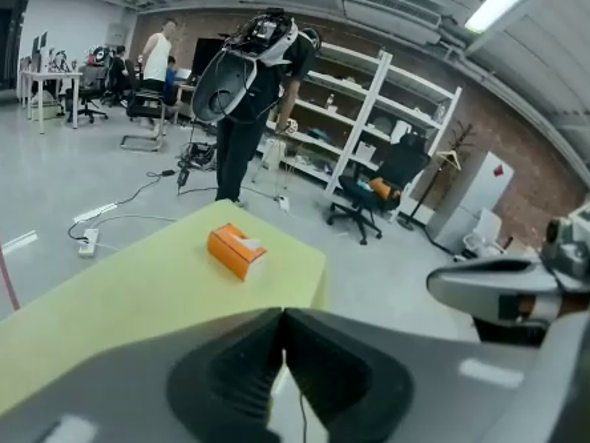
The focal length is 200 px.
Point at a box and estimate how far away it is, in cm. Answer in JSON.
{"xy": [237, 253], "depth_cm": 50.3}
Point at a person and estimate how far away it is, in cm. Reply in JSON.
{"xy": [249, 96], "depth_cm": 109.5}
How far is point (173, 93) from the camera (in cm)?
300.1
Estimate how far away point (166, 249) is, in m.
0.508
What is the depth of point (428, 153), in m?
2.097
